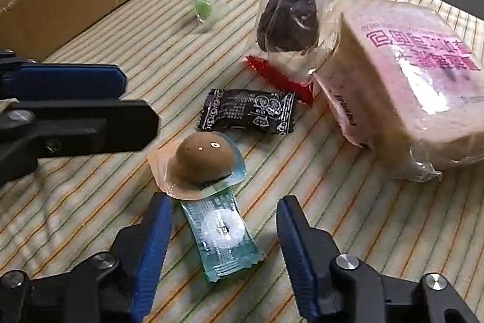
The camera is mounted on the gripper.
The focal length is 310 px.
Question: I need the width of the teal wrapper seen at (225, 245). Report lengths in metres.
Answer: 0.021

Question: check: width of the brown round sweet seen at (203, 157) < 0.01 metres? Reply YES or NO.
Answer: NO

Question: So how far away from us is the teal wrapper seen at (225, 245) in this picture? Report lengths in metres.
Answer: 0.119

